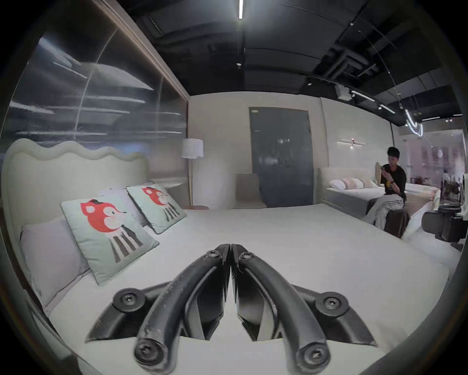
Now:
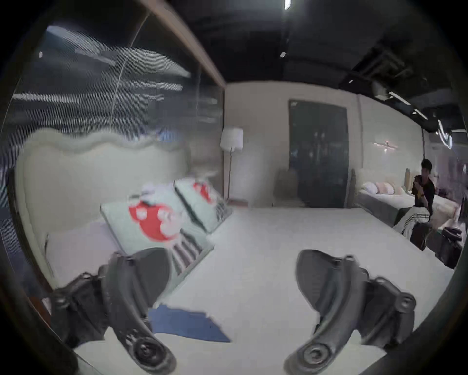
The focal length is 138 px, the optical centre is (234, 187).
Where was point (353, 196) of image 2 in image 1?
[320, 194]
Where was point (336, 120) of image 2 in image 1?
[297, 123]
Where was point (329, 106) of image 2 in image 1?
[291, 110]
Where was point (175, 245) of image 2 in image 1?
[116, 237]
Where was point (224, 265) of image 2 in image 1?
[162, 259]
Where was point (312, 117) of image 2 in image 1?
[273, 122]
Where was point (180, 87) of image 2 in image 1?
[142, 100]
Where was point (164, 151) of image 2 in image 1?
[121, 160]
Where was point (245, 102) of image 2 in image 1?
[207, 112]
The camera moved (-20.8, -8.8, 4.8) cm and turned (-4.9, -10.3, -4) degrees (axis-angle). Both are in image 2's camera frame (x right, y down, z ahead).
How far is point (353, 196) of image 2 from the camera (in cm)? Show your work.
In image 1: (320, 194)
Lens distortion: too large to triangulate
Depth by eye: about 231.1 cm
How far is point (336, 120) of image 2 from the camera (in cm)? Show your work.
In image 1: (297, 123)
Lens distortion: too large to triangulate
Depth by eye: about 227.5 cm
